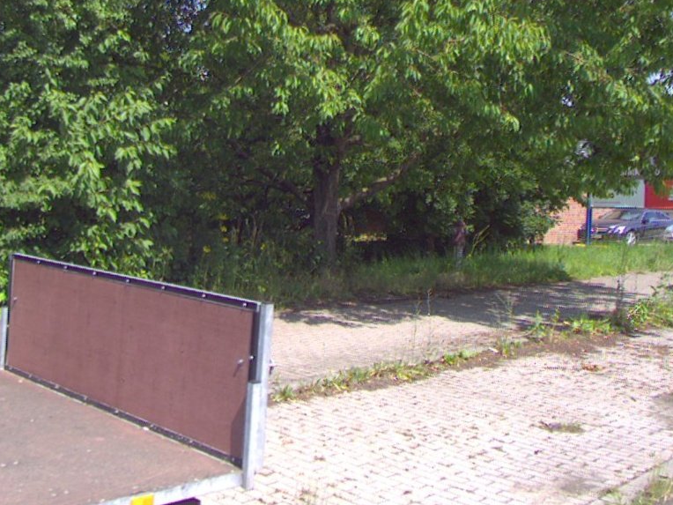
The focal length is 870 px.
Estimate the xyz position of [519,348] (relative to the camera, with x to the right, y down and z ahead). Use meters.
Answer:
(1.78, 0.93, 9.46)

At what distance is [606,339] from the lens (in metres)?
10.7

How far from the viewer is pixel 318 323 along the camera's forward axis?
31.7ft

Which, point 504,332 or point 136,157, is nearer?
point 136,157

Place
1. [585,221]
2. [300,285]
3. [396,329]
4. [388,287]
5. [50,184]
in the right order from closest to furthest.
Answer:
[50,184] < [396,329] < [300,285] < [388,287] < [585,221]

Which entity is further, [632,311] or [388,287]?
[388,287]

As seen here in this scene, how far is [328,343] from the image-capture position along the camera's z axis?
8.59 metres

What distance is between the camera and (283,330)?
29.5 ft

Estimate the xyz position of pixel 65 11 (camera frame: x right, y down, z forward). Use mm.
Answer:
(-2850, -2452, 8832)

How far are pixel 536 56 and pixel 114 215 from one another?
5336mm

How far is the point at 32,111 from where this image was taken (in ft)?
27.6

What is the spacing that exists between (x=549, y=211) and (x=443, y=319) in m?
19.0

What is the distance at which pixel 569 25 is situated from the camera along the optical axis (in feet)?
33.7

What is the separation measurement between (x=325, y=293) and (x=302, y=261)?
5.30 feet

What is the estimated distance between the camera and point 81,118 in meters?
8.76

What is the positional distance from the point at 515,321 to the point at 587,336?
0.80 metres

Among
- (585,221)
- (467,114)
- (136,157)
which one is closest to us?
(136,157)

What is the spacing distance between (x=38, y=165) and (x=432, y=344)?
13.7 feet

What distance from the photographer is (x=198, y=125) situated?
10732 millimetres

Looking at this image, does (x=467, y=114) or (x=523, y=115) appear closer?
(x=467, y=114)

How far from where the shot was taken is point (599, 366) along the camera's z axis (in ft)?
29.4

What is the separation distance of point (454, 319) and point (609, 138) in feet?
10.1

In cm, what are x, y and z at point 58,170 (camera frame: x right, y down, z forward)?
(-276, -78, 839)
